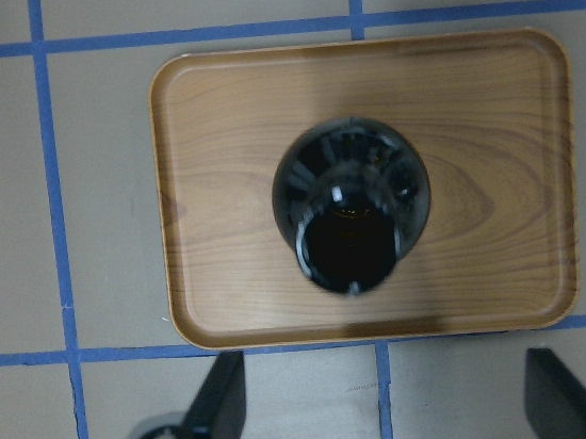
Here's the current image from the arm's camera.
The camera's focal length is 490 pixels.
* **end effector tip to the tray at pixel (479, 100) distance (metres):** 0.258
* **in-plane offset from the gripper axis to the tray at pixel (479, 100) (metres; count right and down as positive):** (0.090, -0.100)
